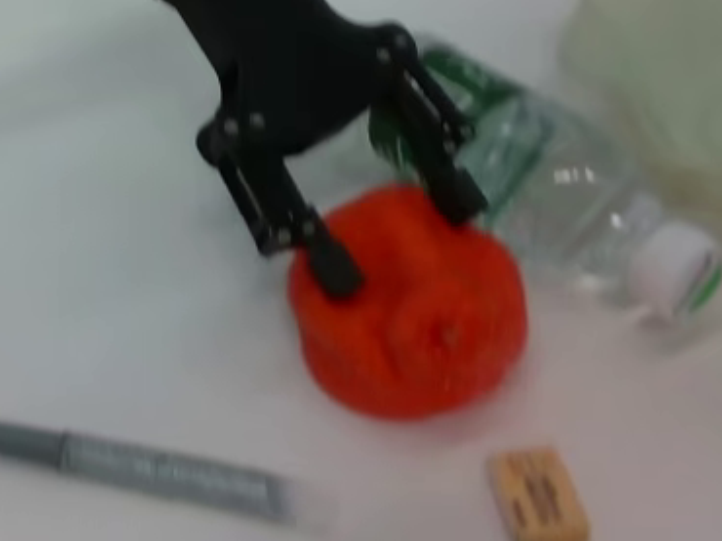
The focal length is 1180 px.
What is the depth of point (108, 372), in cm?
46.4
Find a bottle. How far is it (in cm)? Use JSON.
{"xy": [574, 209], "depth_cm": 49.3}
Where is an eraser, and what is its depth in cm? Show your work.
Position in the image: (531, 483)
Edge pixels: (503, 514), (574, 488)
Apparent size = √((574 - 503)² + (514 - 488)²) = 76 px
Physical size ≈ 2.4 cm
Distance from the camera = focal length × physical size / apparent size = 1180 × 2.4 / 76 = 37.3 cm
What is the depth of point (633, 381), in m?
0.42
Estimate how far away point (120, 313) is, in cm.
49.2
